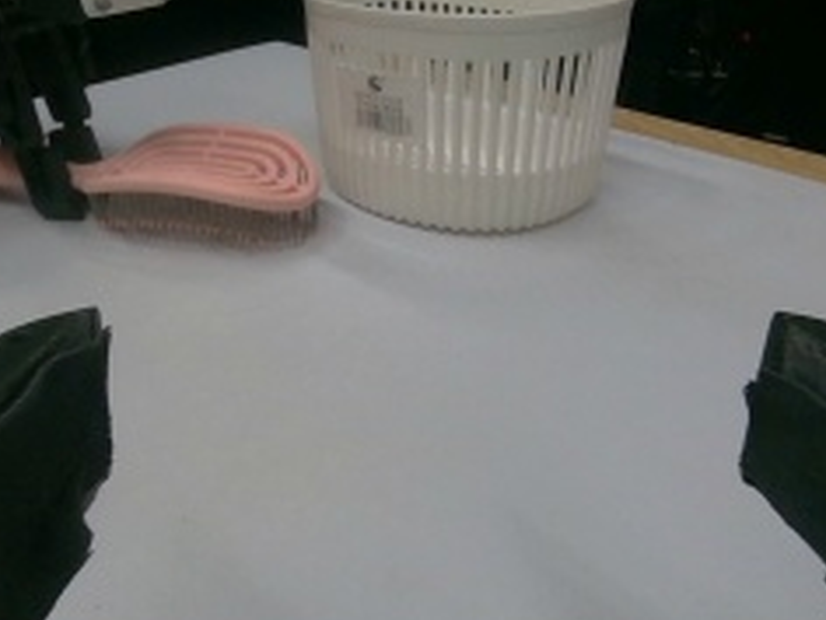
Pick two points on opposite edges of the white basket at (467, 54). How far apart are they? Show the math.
Physical span ~ 14.1 cm
Edge pixels: (313, 59), (621, 59)
Span in pixels = 621 - 313 = 308 px
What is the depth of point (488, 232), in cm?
36.4
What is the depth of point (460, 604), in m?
0.19
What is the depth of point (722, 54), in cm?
188.1
